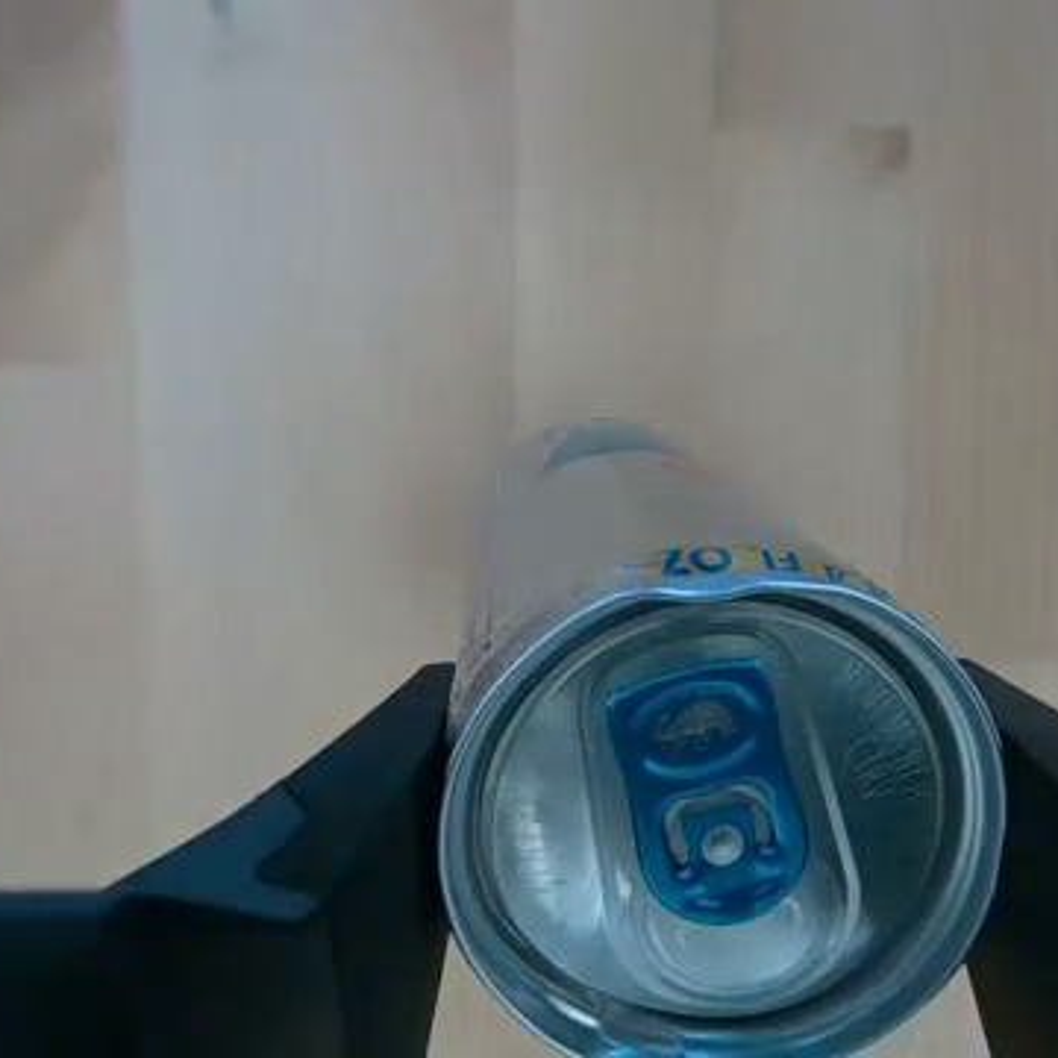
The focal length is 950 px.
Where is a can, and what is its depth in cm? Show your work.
Pixel: (721, 836)
Endpoints: (452, 724), (999, 774)
Span in pixels = √((999 − 452)² + (774 − 724)²) = 549 px
True span ≈ 4.5 cm
Depth = focal length × true span ÷ span in pixels = 950 × 4.5 ÷ 549 = 7.8 cm
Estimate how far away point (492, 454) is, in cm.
23.3
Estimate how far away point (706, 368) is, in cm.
23.2
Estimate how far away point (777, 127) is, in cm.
22.7
